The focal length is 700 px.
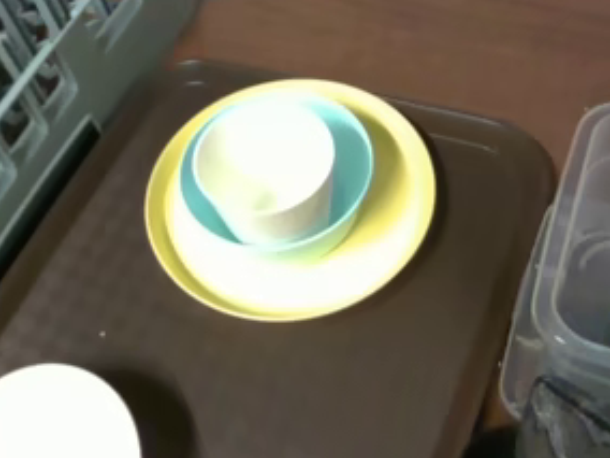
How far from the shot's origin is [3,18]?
0.584m

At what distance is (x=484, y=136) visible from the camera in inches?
18.72

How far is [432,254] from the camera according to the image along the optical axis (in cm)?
43.7

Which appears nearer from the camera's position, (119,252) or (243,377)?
(243,377)

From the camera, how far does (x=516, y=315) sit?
40.7 centimetres

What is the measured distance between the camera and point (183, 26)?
57.5 centimetres

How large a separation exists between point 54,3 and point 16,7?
51mm

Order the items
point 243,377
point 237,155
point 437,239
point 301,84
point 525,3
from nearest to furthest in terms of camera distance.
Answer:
point 237,155
point 243,377
point 437,239
point 301,84
point 525,3

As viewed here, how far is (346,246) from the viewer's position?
0.440 meters

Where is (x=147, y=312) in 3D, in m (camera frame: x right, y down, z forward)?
(-0.100, 0.053, 0.437)

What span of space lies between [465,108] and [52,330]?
0.312 m

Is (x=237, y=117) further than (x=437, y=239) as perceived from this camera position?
No

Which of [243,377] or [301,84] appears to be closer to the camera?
[243,377]

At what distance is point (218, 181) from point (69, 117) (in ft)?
0.543

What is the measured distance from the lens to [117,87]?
0.515 m

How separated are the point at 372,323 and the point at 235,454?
0.351ft

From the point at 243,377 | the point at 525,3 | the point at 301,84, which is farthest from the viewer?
the point at 525,3

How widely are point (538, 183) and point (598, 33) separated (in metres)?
0.137

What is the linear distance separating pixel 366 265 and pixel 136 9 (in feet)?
0.861

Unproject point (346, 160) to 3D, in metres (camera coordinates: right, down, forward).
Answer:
(0.023, -0.041, 0.421)

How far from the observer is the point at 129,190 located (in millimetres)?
487

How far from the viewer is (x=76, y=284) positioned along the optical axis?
1.482 feet

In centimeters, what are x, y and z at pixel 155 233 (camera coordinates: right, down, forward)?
(-9.8, 0.3, 44.9)
